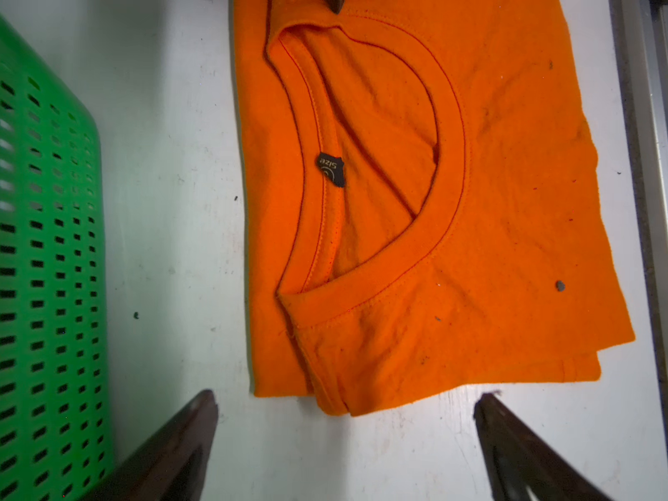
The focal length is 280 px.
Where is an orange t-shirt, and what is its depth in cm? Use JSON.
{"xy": [433, 277], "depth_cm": 15.5}
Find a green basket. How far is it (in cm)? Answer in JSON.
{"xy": [32, 439], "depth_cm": 10.6}
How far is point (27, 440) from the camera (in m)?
0.104
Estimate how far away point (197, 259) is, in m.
0.164
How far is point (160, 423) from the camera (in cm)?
15.3
